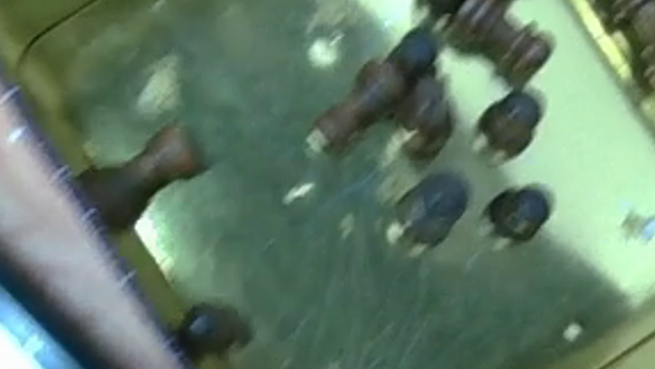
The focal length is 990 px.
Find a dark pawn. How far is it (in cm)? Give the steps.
Pixel: (122, 186)
Edges: (94, 206), (197, 149)
Span in the image = √((197 - 94)² + (206 - 149)²) = 118 px
Real span ≈ 3.2 cm
Distance from the camera = focal length · real span / span in the image = 990 · 3.2 / 118 = 26.8 cm
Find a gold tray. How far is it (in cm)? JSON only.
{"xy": [472, 342], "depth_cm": 28.7}
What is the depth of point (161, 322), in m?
0.23
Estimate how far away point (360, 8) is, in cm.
28.9
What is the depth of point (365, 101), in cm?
27.2
